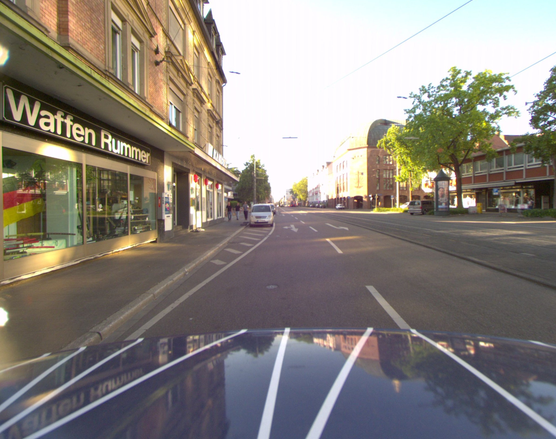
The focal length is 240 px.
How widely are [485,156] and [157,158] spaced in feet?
129

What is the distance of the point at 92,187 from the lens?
9056mm

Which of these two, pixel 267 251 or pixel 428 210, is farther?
pixel 428 210

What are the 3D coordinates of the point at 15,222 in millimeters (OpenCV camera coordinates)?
(-5456, 55, 5356)

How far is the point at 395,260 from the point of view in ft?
21.7

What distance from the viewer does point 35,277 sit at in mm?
4850

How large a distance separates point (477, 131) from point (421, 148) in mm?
10264

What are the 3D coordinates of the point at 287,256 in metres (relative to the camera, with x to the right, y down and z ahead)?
(0.33, 1.15, 7.76)

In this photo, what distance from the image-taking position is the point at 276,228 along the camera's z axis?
16.9m

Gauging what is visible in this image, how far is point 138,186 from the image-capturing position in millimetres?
9458

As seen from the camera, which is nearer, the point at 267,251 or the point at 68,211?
the point at 68,211

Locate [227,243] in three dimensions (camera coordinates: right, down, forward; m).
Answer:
(-2.12, 1.00, 10.66)

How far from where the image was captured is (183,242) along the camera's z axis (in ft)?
35.6

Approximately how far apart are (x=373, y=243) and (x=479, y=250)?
129 inches

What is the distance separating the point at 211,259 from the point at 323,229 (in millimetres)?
8616

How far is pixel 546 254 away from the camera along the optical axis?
22.1 feet

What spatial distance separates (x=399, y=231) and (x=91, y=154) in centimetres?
1307

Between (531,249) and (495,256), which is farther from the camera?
(531,249)

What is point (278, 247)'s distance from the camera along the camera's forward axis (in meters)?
9.37

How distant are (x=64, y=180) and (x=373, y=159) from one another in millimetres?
64348

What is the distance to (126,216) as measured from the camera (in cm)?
772

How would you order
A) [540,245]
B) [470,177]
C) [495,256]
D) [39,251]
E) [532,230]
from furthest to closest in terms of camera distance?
[470,177] → [532,230] → [540,245] → [495,256] → [39,251]

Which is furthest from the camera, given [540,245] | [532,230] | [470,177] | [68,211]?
[470,177]
